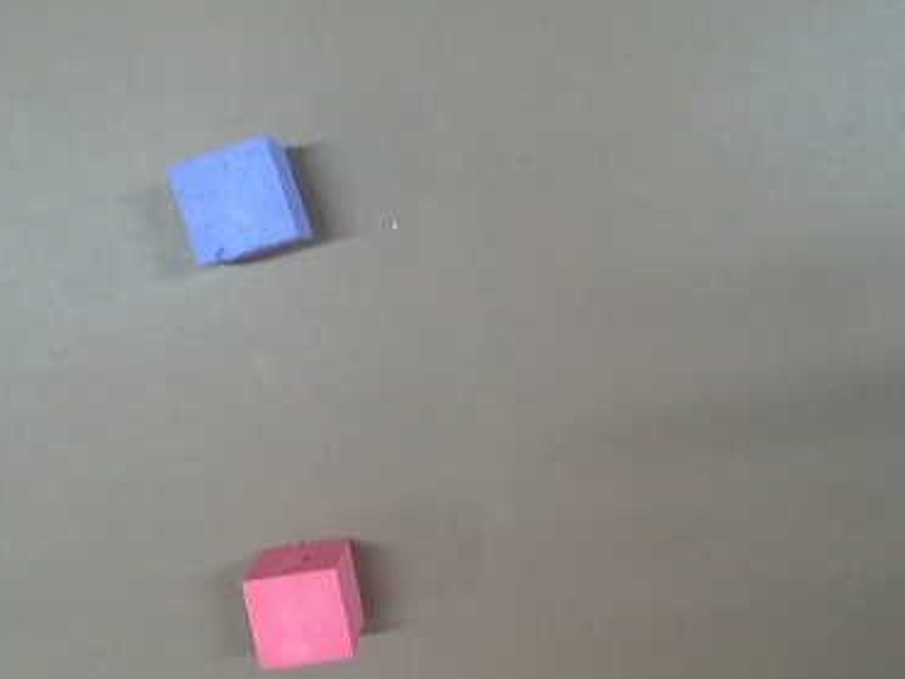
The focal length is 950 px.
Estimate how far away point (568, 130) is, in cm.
58.0
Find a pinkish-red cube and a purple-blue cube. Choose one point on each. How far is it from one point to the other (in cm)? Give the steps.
Pinkish-red cube: at (300, 587), depth ≈ 57.7 cm
Purple-blue cube: at (239, 203), depth ≈ 53.6 cm
Gap in the image plane ≈ 22.8 cm
Depth gap = 57.7 - 53.6 = 4.1 cm
Total distance = √(gap in the image plane² + depth gap²) = √(22.8² + 4.1²) = 23.2 cm
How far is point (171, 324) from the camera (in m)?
0.606
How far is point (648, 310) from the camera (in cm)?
59.8
